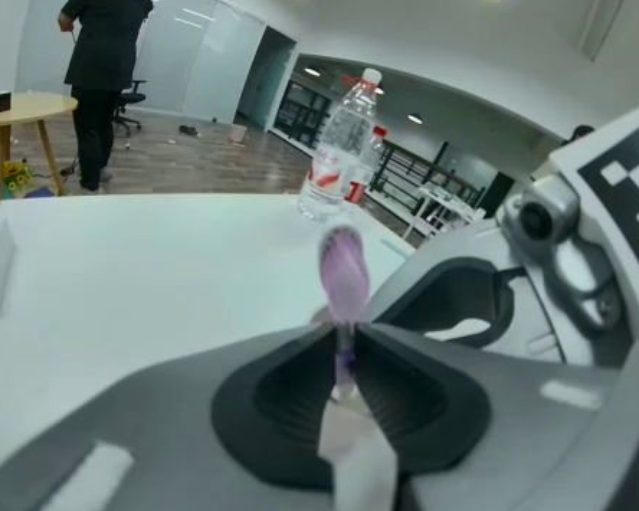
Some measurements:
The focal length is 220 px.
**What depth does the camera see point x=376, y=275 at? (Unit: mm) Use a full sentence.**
Point x=376, y=275 sits 355 millimeters from the camera.

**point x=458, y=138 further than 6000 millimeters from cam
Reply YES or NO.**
NO.

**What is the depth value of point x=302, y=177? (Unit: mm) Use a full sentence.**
Seen from the camera, point x=302, y=177 lies at a depth of 2976 millimeters.

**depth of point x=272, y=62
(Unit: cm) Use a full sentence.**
From where the picture was taken, point x=272, y=62 is about 373.4 centimeters away.

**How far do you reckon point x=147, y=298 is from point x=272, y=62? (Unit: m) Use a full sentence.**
The direct distance between point x=147, y=298 and point x=272, y=62 works out to 5.738 meters.

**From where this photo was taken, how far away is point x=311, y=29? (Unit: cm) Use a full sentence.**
Point x=311, y=29 sits 319.5 centimeters from the camera.

